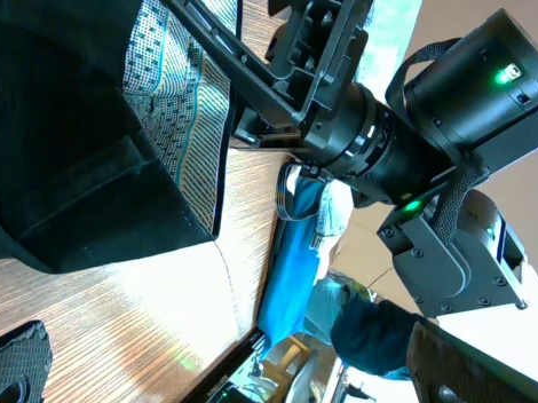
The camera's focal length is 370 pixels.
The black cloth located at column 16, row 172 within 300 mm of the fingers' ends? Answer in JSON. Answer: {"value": true}
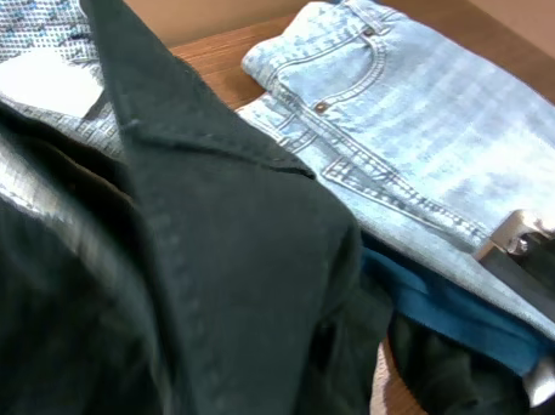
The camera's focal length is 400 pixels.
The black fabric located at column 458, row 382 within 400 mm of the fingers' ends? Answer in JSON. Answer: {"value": true}
